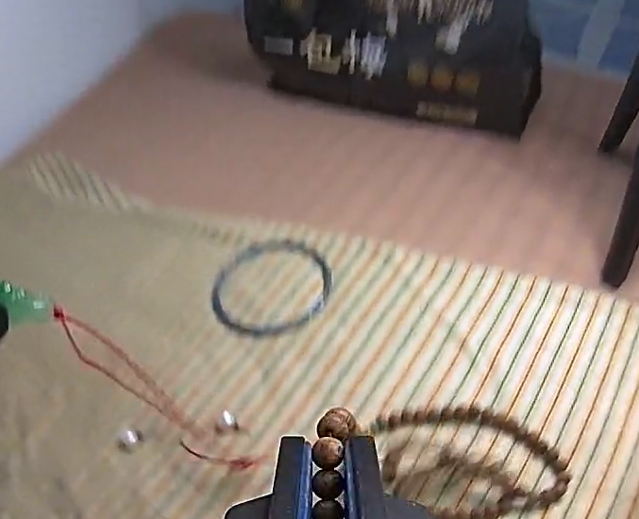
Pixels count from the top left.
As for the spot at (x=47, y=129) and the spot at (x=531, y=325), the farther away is the spot at (x=47, y=129).
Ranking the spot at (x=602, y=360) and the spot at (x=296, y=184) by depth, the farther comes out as the spot at (x=296, y=184).
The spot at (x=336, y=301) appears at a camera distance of 0.33 m.
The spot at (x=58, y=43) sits 0.54 m from the camera.
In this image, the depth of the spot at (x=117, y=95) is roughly 0.56 m.
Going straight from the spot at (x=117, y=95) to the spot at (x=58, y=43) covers 0.09 m.
